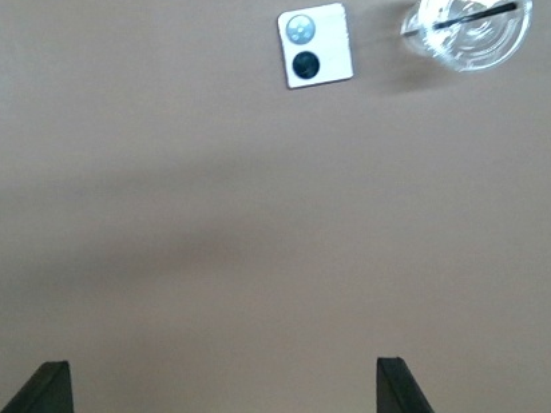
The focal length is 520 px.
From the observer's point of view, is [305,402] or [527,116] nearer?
[527,116]

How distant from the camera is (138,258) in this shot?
651 millimetres

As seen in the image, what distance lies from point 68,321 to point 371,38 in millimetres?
518

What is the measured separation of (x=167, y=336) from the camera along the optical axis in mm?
678

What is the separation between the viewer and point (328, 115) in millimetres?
608

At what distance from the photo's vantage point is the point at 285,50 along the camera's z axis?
58.8 cm

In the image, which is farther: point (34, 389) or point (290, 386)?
point (290, 386)

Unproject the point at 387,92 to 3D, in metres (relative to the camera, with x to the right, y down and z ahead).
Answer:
(0.130, -0.133, 0.602)

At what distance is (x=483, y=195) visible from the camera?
634 millimetres

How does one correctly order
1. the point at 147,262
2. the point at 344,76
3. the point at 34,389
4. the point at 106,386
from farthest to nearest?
the point at 106,386, the point at 147,262, the point at 344,76, the point at 34,389

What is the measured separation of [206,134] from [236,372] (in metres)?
0.316

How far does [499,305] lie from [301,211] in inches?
11.03

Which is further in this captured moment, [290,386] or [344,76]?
[290,386]

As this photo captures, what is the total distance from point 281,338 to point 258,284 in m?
0.081

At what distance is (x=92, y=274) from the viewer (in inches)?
25.84

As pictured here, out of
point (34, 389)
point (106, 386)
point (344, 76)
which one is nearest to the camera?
point (34, 389)

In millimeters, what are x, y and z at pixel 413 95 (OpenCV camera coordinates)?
(161, -130, 603)

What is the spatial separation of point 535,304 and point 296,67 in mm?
423

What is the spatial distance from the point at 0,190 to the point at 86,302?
0.177m

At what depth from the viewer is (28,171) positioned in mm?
622

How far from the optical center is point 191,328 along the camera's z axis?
2.216ft

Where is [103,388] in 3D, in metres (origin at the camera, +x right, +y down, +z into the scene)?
(-0.231, 0.244, 0.697)

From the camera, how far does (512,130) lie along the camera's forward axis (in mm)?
614
